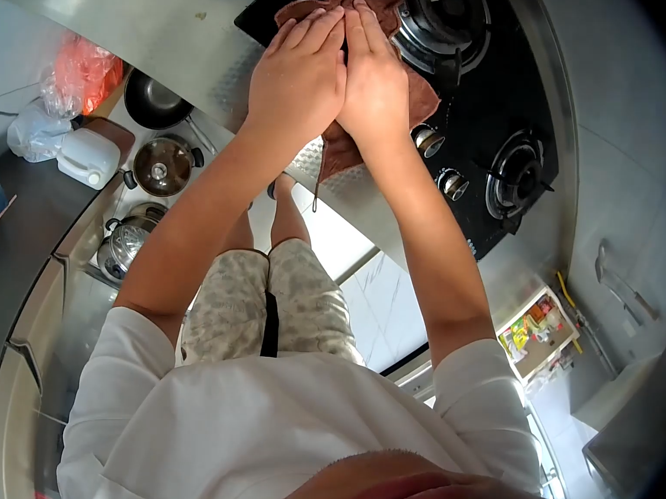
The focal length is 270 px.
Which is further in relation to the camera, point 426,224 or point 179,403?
point 426,224

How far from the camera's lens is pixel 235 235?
92.1 cm

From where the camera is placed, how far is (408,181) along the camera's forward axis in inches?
10.68

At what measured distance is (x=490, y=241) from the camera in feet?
1.920

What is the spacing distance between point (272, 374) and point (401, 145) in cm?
26.4

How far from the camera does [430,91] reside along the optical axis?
0.319 meters

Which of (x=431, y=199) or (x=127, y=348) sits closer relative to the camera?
(x=127, y=348)

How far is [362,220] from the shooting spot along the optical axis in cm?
45.2

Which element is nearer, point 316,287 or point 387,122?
point 387,122

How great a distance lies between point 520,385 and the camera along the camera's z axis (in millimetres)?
228

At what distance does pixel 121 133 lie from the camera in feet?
2.487

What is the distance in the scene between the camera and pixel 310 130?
0.777 ft

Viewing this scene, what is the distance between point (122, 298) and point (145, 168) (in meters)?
0.873

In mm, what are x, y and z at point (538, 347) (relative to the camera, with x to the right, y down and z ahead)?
(1101, 509, 1024)

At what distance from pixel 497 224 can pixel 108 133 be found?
4.503 ft

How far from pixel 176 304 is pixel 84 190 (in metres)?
0.748

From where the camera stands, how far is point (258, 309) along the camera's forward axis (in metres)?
0.616

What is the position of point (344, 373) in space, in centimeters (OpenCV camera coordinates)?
(1.4, 12.8, 25.6)

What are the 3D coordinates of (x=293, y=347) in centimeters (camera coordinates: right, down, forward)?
(-7.7, 20.0, 51.7)

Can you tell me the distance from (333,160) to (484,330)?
0.311 m

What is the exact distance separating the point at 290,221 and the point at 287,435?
33.55 inches

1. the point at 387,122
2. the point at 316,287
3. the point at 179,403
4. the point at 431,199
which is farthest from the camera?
the point at 316,287

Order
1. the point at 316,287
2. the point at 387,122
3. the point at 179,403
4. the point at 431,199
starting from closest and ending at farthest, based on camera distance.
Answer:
the point at 179,403, the point at 387,122, the point at 431,199, the point at 316,287
